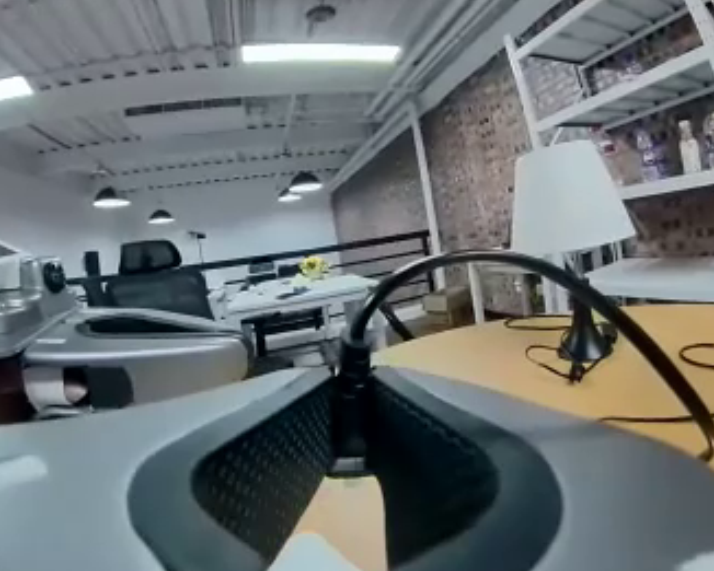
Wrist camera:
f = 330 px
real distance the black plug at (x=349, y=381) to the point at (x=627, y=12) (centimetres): 182
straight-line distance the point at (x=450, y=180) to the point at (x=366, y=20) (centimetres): 170
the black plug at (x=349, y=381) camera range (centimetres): 11
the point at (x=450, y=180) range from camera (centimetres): 305
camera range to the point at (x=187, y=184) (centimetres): 423
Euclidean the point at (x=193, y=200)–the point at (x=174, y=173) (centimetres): 48
